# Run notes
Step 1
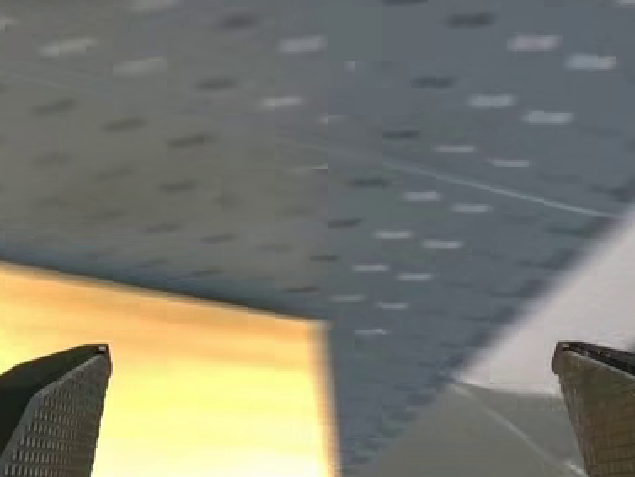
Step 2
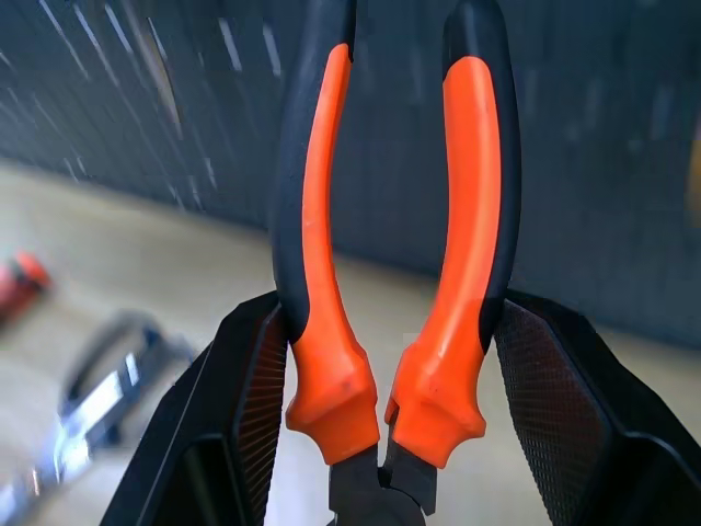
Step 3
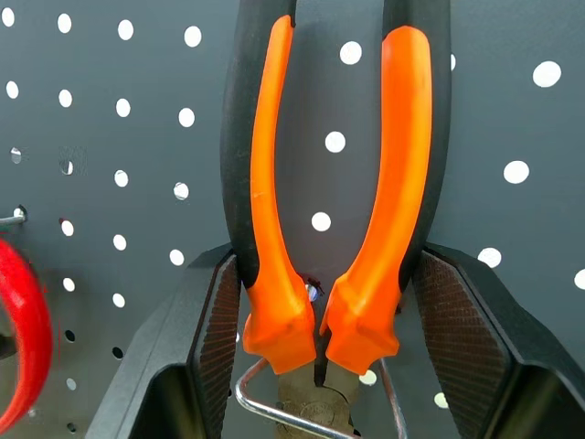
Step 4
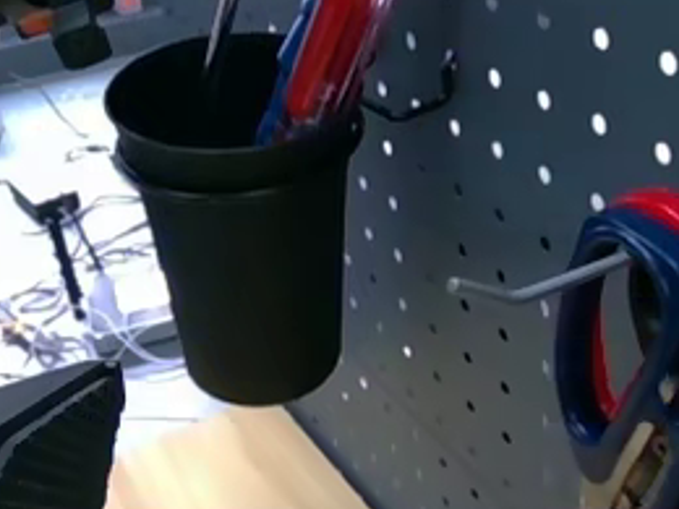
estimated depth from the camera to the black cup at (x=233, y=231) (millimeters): 315
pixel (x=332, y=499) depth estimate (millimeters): 563
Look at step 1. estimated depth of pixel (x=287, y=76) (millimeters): 230
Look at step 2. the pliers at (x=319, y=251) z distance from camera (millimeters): 86
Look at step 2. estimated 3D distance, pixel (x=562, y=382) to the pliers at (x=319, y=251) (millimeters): 49
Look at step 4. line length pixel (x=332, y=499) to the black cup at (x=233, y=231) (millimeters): 287
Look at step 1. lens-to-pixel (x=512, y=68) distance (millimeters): 238
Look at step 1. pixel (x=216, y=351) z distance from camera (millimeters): 312
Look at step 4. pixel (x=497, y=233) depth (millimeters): 338
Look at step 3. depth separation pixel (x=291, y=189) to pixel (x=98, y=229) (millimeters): 23
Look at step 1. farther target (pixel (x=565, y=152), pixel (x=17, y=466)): pixel (x=565, y=152)
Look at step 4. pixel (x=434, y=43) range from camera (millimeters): 335
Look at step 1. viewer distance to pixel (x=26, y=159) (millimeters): 249
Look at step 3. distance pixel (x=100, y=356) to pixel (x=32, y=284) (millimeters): 40
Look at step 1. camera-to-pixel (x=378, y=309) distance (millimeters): 339
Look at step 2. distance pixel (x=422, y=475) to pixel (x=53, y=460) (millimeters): 273
